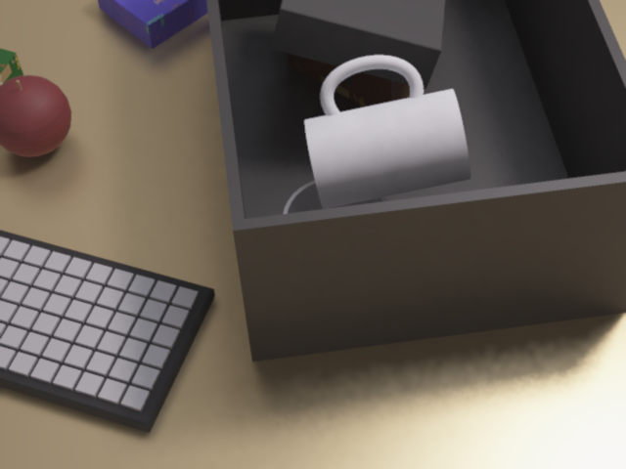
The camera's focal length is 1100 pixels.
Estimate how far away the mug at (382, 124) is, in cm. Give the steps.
Real size ≈ 11.2 cm
Edge pixels: (307, 140), (459, 109)
Size in the image = sqrt((459 - 307)^2 + (140 - 109)^2) = 155 px
Depth = focal length * real size / size in the image = 1100 * 11.2 / 155 = 79.5 cm
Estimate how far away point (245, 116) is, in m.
1.012
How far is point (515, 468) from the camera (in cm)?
79.8
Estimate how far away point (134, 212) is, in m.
0.952
